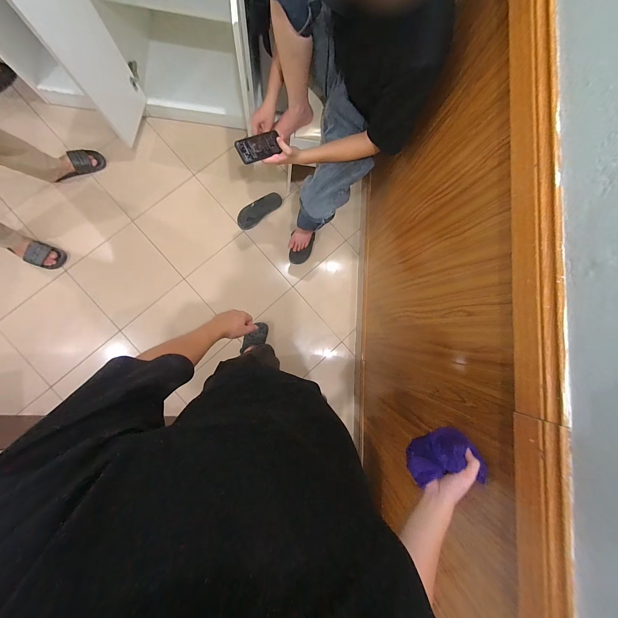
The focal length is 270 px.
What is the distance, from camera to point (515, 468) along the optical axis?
44.6 cm

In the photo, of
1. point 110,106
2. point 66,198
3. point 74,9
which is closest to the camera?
point 74,9

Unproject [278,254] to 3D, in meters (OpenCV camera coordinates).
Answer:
(-0.160, -0.282, 1.391)

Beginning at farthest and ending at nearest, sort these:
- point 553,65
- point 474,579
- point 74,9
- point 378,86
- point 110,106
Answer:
point 110,106 > point 74,9 > point 378,86 > point 474,579 > point 553,65

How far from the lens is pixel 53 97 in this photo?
4.077 feet

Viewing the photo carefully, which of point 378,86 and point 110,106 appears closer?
point 378,86

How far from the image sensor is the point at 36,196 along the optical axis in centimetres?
124.1

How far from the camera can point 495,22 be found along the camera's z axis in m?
0.54

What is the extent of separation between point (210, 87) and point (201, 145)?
0.811 feet

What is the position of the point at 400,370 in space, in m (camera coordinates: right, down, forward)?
(0.300, 0.203, 0.882)

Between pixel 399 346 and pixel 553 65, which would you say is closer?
pixel 553 65

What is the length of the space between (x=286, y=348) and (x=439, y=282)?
33.40 inches

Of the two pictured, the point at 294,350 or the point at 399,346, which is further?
the point at 294,350

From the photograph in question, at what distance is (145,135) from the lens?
130.9 centimetres

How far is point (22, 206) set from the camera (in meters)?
1.23

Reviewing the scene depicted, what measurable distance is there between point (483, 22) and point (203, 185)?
1.22m

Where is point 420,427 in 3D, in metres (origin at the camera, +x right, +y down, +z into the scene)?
(0.305, 0.323, 0.734)

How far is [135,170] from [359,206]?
114.4 centimetres

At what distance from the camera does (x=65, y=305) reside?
125.5 centimetres

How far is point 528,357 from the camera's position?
1.433 feet

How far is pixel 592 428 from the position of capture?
14.01 inches

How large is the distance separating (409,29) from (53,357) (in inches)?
69.21

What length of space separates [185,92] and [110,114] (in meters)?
0.36
